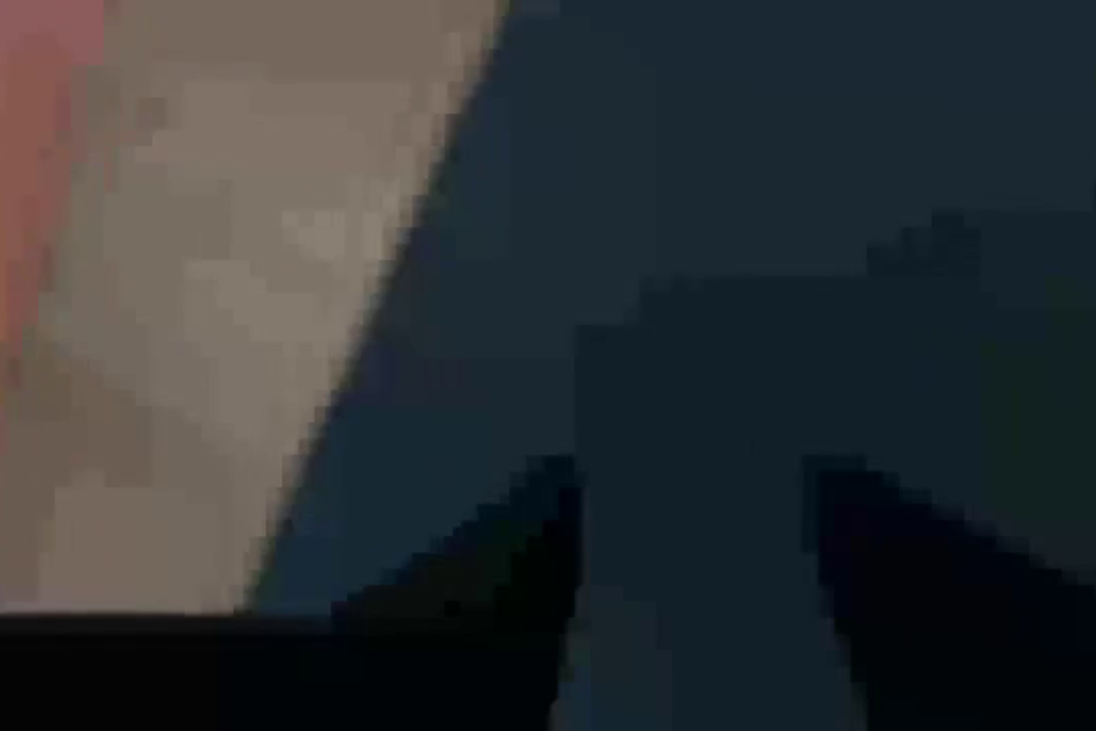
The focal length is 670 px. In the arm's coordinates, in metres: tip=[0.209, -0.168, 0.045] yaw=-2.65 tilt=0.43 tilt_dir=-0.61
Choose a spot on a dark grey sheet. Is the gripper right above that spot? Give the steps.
Dark grey sheet: pixel (948, 305)
Where the gripper would land: (714, 450)
Error right in the picture ≈ 0.051 m
Error up in the picture ≈ 0.033 m
Picture right, in the arm's axes = (cos(yaw), sin(yaw)) = (cos(-2.65), sin(-2.65)) = (-0.882, -0.472)
Picture up, in the arm's axes = (-sin(yaw), cos(yaw)) = (0.472, -0.882)
Move = error right · picture right + error up · picture up = 0.051 · (-0.882, -0.472) + 0.033 · (0.472, -0.882) = (-0.029, -0.053) m
Goal = tip + move = (0.209, -0.168) + (-0.029, -0.053) = (0.180, -0.221) m
Length of the move = √((-0.029)² + (-0.053)²) = 0.060 m
Lined up (within 0.02 m)? 0.060 ≥ 0.02, so no
